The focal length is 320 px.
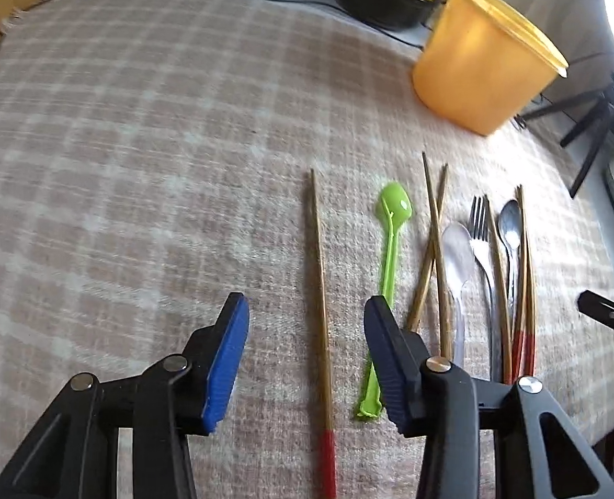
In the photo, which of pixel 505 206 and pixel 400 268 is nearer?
pixel 400 268

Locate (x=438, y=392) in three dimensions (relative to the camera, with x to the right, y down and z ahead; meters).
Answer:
(0.032, 0.035, 0.068)

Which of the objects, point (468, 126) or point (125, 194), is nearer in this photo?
point (125, 194)

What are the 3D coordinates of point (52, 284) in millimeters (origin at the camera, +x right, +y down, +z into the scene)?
(-151, 25, 147)

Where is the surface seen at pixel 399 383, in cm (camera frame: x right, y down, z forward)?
(2.3, 3.4, 7.5)

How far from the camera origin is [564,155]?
0.42m

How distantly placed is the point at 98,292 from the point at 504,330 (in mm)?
292

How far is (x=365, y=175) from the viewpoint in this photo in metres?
0.25

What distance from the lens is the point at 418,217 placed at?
9.67 inches

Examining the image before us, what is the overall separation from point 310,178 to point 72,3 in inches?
15.98

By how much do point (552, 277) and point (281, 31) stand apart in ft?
1.34

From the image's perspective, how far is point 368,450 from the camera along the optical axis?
16.6 cm

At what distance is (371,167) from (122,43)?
0.892 feet

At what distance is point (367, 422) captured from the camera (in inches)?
6.80

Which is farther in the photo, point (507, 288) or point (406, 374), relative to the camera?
point (507, 288)

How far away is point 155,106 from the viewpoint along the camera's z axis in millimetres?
215

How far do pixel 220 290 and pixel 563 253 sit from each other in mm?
379

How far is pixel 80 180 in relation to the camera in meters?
0.17

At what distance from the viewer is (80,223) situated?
0.17 metres

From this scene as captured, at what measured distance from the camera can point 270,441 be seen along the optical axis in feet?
0.50

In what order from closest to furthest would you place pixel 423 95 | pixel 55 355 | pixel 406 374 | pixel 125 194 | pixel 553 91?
pixel 406 374 < pixel 55 355 < pixel 125 194 < pixel 423 95 < pixel 553 91

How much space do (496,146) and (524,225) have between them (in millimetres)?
117

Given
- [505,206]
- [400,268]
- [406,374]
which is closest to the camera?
[406,374]
